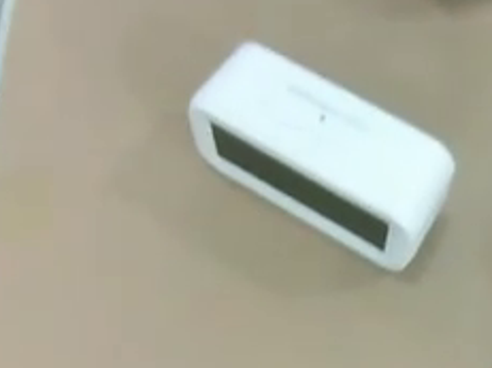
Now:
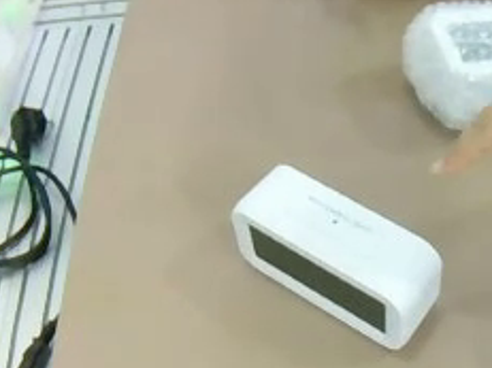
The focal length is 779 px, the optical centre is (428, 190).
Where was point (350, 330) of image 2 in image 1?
[340, 247]
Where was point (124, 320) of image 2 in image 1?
[61, 242]
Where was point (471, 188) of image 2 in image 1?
[474, 63]
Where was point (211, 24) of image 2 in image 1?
out of view
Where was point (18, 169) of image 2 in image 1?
out of view
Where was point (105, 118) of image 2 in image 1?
out of view
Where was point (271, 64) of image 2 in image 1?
out of view
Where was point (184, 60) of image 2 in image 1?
out of view
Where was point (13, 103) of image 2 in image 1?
out of view
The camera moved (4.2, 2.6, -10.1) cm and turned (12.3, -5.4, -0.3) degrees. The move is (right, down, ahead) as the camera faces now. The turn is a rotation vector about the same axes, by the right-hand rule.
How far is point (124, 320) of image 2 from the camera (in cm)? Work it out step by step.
Match in image 1: (61, 242)
Lens distortion: too large to triangulate
Estimated depth ≈ 51.5 cm
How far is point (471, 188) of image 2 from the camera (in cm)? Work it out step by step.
Match in image 1: (474, 63)
Lens distortion: small
Corrected for the turn = (474, 63) rotated by (-12.3, 5.4, 0.3) degrees = (548, 232)
Shift in x = 548 − 471 = 77 px
Pixels from centre = 548 − 428 = 120 px
Depth = (focal length × move right − pixels from centre × move ahead) / shift = (779 × 4.2 − 120 × (-10.1)) / 77 = (3271.8 − (-1212)) / 77 = 4483.8 / 77 = 58.2 cm
